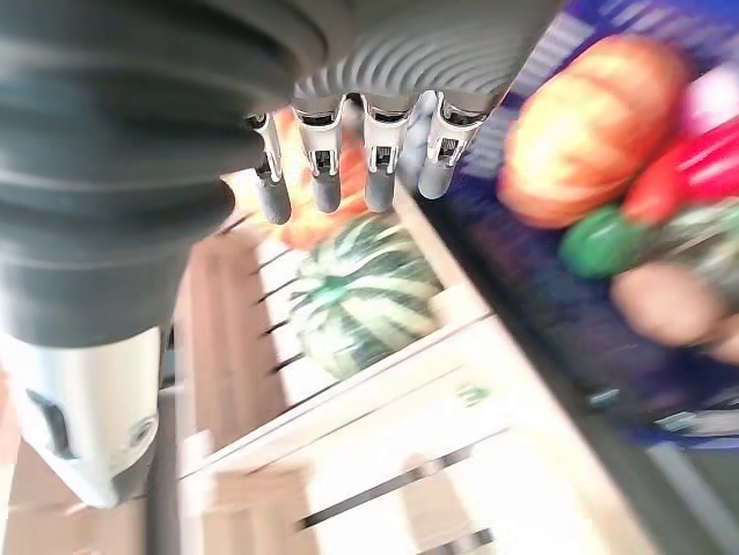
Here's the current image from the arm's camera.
Question: Which lies at a shorter distance from the camera: pixel x=207, y=283 or pixel x=402, y=108?
Answer: pixel x=402, y=108

Question: How far away from the viewer does pixel x=482, y=476 sit? Measure in cm.
Answer: roughly 42.5 cm

Question: Report the depth value at pixel x=393, y=438. Measure in cm.
Answer: roughly 47.9 cm

Question: Please determine how far apart pixel x=393, y=438 and pixel x=482, y=476 are. Measure in cm.
Answer: roughly 11.5 cm

Question: Pixel x=94, y=481 to pixel x=402, y=108, how far? Measure in cm.
Answer: roughly 13.8 cm

